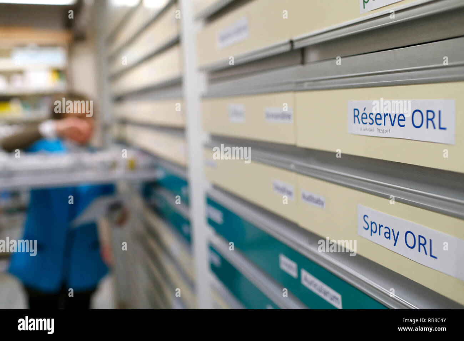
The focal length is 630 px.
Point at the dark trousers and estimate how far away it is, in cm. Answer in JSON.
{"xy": [59, 299], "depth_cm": 345.4}
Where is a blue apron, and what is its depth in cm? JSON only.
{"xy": [59, 238], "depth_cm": 339.5}
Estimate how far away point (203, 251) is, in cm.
277.7
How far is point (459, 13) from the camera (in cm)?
138.3
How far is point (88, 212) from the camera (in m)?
3.351
